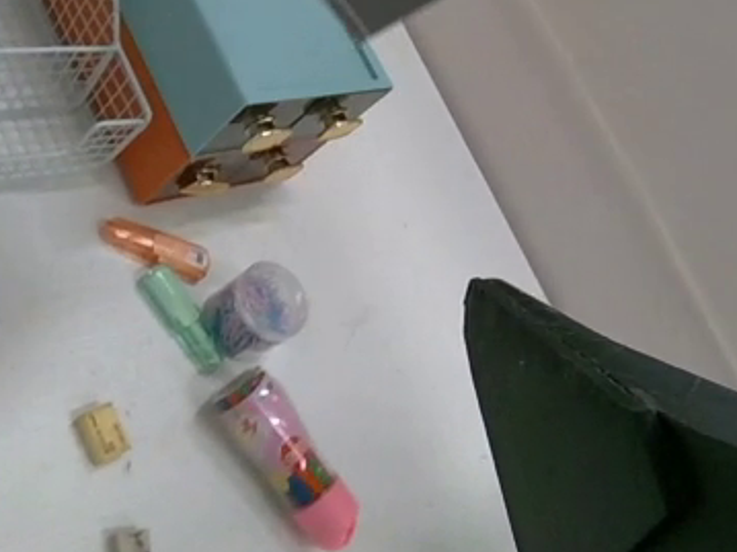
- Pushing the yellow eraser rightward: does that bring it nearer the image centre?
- Yes
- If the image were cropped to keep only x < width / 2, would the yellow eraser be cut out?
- No
